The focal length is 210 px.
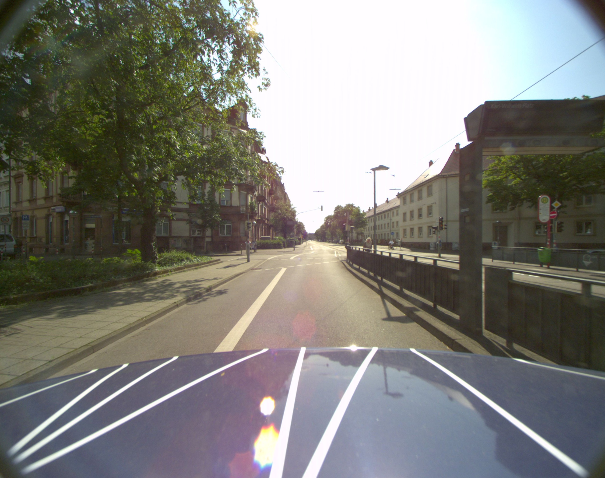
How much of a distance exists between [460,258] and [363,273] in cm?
616

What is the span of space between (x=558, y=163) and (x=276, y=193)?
43849 mm

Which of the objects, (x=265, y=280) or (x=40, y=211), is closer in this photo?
(x=265, y=280)

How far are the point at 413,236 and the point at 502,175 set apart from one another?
16.0 metres

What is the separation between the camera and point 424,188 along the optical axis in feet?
108

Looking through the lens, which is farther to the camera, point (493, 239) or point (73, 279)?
point (493, 239)

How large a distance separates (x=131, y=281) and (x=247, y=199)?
72.2 ft

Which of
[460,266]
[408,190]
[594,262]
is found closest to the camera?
[460,266]

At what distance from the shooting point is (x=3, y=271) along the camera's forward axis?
5364 millimetres

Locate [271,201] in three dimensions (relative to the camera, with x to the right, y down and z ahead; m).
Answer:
(-7.18, -8.82, 46.73)

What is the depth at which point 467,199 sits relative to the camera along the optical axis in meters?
2.95

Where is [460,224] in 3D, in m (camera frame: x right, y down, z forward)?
(2.27, -0.24, 3.09)

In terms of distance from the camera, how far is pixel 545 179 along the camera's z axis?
66.8ft

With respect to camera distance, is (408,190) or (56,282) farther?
(408,190)

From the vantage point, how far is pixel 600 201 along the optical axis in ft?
73.2

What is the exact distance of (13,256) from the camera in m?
15.5

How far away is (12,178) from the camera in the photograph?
75.6 ft

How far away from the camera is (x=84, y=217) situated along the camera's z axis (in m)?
18.8

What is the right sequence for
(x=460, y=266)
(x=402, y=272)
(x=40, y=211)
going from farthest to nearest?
(x=40, y=211)
(x=402, y=272)
(x=460, y=266)

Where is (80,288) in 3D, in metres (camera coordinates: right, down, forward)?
(-5.91, 1.24, 5.63)

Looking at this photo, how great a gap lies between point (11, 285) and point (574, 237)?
134ft

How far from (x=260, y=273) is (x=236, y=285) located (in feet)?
9.48

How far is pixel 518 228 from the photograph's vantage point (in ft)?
85.0
